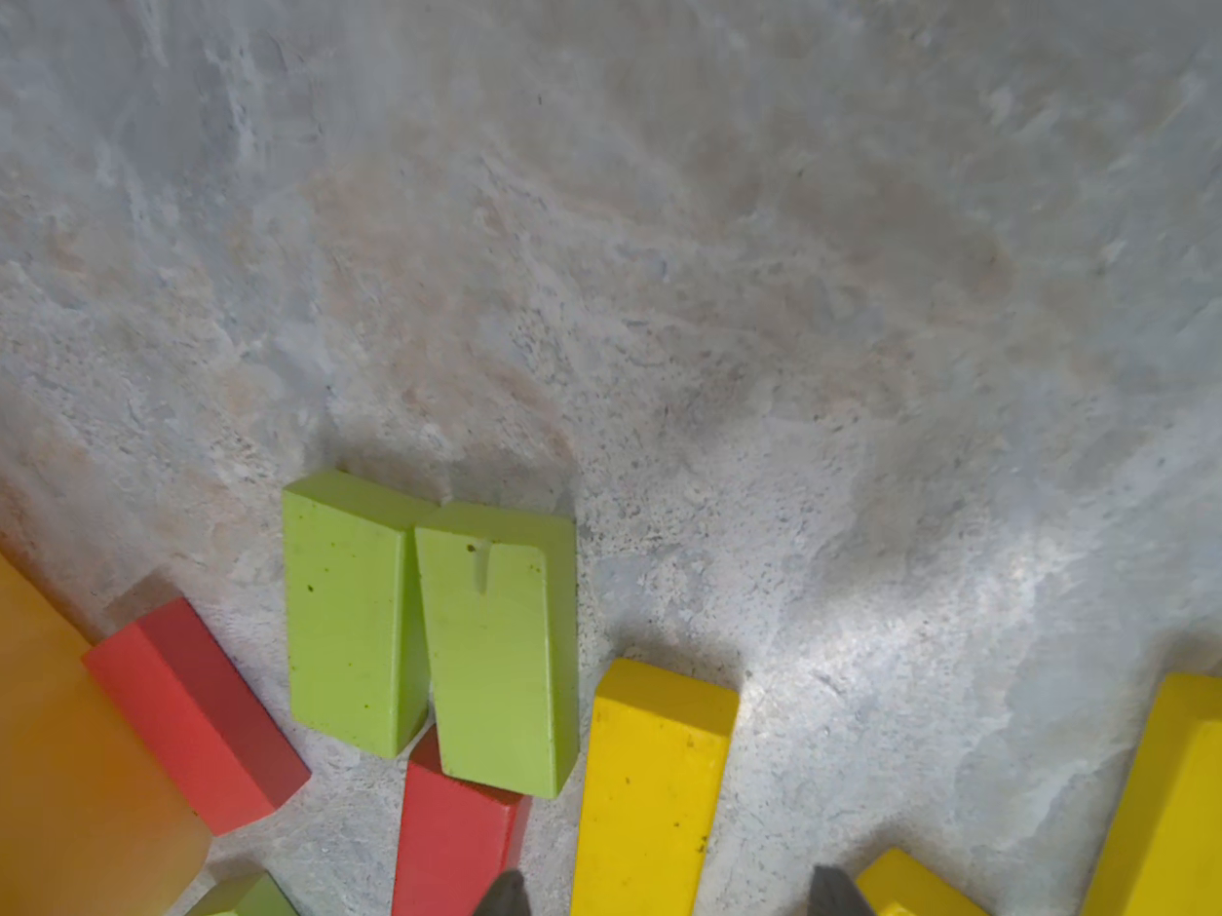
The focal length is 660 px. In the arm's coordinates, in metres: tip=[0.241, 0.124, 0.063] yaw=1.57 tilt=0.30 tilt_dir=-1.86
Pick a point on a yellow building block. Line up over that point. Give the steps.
Yellow building block: pixel (662, 716)
Spot straight below the gripper: (749, 666)
Offset right in the picture ≈ -0.015 m
Offset up in the picture ≈ -0.005 m
Picture right, in the arm's axes = (cos(yaw), sin(yaw)) = (cos(1.57), sin(1.57)) = (0.001, 1.000)
Picture up, in the arm's axes = (-sin(yaw), cos(yaw)) = (-1.000, 0.001)
Move = offset right × picture right + offset up × picture up = -0.015 × (0.001, 1.000) + (-0.005) × (-1.000, 0.001) = (0.005, -0.015) m
Goal = tip + move = (0.241, 0.124) + (0.005, -0.015) = (0.246, 0.109) m
Distance to move = √(0.005² + (-0.015)²) = 0.016 m
Lined up already (within 0.02 m)? 0.016 < 0.02, so yes
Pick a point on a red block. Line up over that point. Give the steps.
Red block: pixel (162, 667)
Spot straight below the gripper: (749, 666)
Offset right in the picture ≈ -0.151 m
Offset up in the picture ≈ -0.017 m
Picture right, in the arm's axes = (cos(yaw), sin(yaw)) = (cos(1.57), sin(1.57)) = (0.001, 1.000)
Picture up, in the arm's axes = (-sin(yaw), cos(yaw)) = (-1.000, 0.001)
Move = offset right × picture right + offset up × picture up = -0.151 × (0.001, 1.000) + (-0.017) × (-1.000, 0.001) = (0.017, -0.151) m
Goal = tip + move = (0.241, 0.124) + (0.017, -0.151) = (0.258, -0.027) m
Distance to move = √(0.017² + (-0.151)²) = 0.152 m
Lined up already (within 0.02 m)? 0.152 ≥ 0.02, so no
